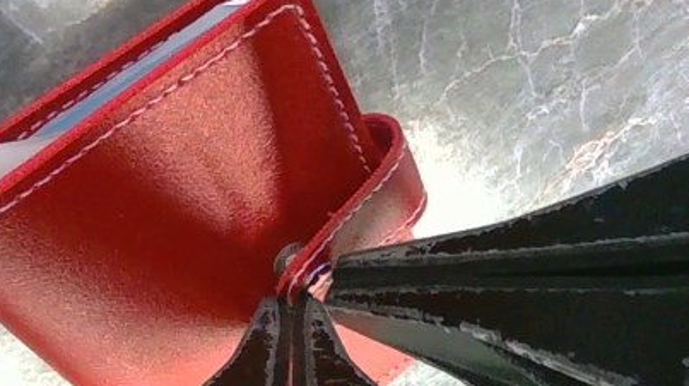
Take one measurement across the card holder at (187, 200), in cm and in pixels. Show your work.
True size ≈ 7.3 cm
Edge pixels: (7, 326), (343, 75)
Size in pixels = √((343 - 7)² + (326 - 75)²) = 419 px
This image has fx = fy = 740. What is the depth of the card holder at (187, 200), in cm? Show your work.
Distance from the camera = focal length · true size / size in pixels = 740 · 7.3 / 419 = 12.9 cm
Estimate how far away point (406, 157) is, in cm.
14.9
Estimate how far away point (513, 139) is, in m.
0.186
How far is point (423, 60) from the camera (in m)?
0.159
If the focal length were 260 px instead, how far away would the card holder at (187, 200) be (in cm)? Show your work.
Distance from the camera = focal length · true size / size in pixels = 260 · 7.3 / 419 = 4.5 cm
